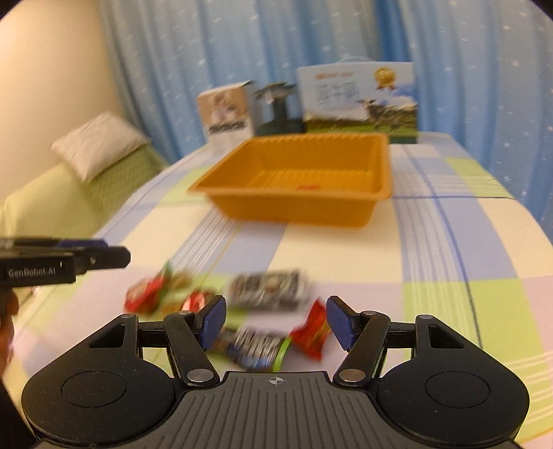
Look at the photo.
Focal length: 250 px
Who's closer to the camera, the orange tray seen at (294, 207) or the dark packet seen at (269, 286)? Answer: the dark packet
The orange tray seen at (294, 207) is how far from the red candy seen at (311, 331), in cm? Answer: 16.5 centimeters
How much is the distance from the dark packet seen at (269, 286) to the spot at (286, 326), in cm? Answer: 4.0 centimeters
What distance separates the green-edged packet seen at (256, 345) from the camera, in cm? Answer: 19.2 centimeters
For the spot at (286, 326) and the spot at (462, 96), whose distance to the camera is larger? Answer: the spot at (462, 96)
Is the spot at (120, 96) more in the foreground than the red candy seen at (311, 331)? Answer: nope
Which is farther from the spot the photo was taken from, the spot at (448, 281) or the spot at (334, 28)? Answer: the spot at (334, 28)
Tell me how far into the scene the spot at (120, 44) sits, measured from the camera. I need it in cm. Answer: 100.6 centimeters
